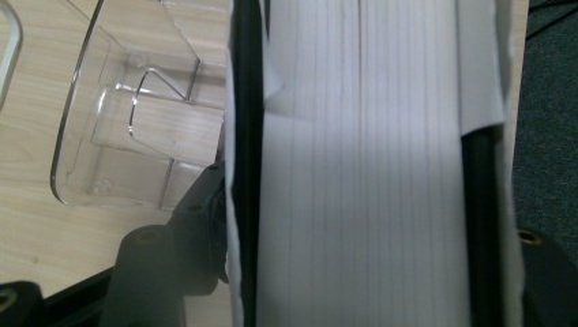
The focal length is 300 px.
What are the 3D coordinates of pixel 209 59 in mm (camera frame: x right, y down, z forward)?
(-75, -98, 279)

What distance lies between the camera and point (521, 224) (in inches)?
32.90

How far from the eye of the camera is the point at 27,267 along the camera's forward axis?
0.862ft

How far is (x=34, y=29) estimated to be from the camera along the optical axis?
294 millimetres

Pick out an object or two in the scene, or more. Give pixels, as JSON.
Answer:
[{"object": "page block", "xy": [361, 169]}]

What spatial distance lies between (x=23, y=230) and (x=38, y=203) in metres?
0.03

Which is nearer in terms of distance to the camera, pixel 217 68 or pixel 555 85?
pixel 217 68

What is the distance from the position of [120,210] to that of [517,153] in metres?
1.02

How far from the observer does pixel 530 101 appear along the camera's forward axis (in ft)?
2.88

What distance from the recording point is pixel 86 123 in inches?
6.92

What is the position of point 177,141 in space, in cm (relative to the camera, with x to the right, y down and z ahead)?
(-10.1, -2.0, 27.0)

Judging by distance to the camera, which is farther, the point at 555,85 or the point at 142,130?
the point at 555,85

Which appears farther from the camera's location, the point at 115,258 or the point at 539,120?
the point at 539,120

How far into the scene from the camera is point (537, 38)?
2.985 ft

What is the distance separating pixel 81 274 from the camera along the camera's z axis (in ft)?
0.85

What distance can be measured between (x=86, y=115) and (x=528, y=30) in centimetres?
120.2

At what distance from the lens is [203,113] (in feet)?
0.89

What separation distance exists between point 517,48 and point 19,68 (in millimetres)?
470
